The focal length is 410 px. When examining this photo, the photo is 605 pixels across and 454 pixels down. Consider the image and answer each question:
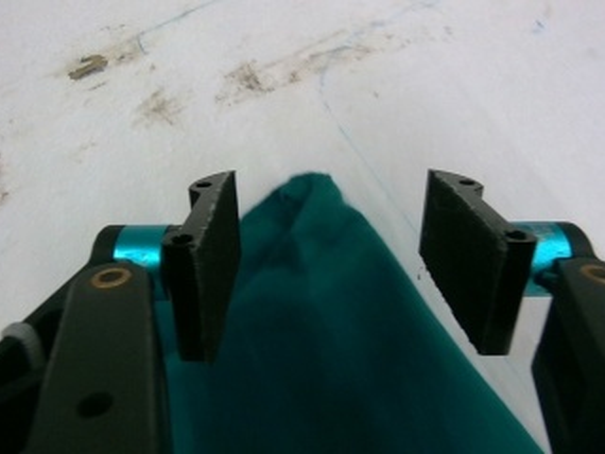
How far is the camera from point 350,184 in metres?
0.141

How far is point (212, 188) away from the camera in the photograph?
98mm

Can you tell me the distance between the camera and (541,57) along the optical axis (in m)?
0.157

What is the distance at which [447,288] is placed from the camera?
9.6 centimetres

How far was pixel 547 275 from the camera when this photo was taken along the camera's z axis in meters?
0.079

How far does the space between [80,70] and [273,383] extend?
0.155 m

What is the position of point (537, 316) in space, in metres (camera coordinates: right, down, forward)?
(0.064, 0.024, 0.111)

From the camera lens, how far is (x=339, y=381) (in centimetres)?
10.0

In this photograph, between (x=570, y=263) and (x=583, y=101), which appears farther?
(x=583, y=101)

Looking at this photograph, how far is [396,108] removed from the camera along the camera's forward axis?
152 mm

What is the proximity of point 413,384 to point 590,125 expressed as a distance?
112mm

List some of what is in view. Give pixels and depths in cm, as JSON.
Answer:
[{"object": "shirt", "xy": [324, 320], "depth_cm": 10.9}]

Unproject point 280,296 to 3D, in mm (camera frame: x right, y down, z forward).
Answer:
(-7, 20, 122)

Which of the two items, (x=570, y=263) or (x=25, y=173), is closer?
(x=570, y=263)

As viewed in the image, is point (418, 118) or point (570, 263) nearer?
point (570, 263)

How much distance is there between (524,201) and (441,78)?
57 mm

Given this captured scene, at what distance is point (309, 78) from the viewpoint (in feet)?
0.530

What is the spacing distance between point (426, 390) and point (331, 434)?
1.16 inches
